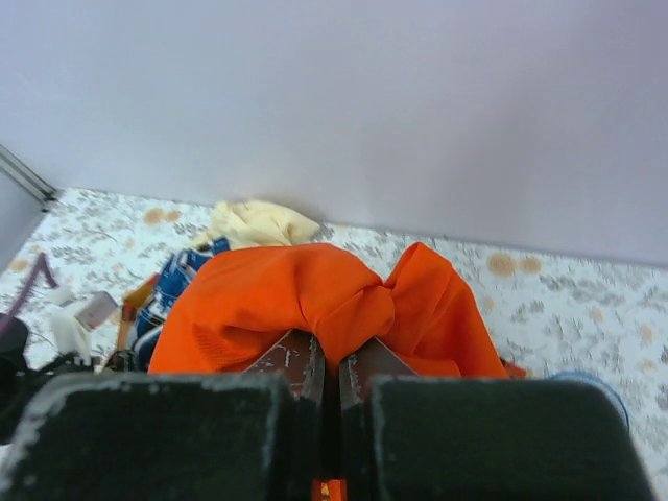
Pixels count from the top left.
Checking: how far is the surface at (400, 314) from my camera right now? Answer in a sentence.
The depth is 12.2 centimetres.
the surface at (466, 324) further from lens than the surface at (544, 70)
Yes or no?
no
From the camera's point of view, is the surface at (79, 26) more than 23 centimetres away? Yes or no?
yes
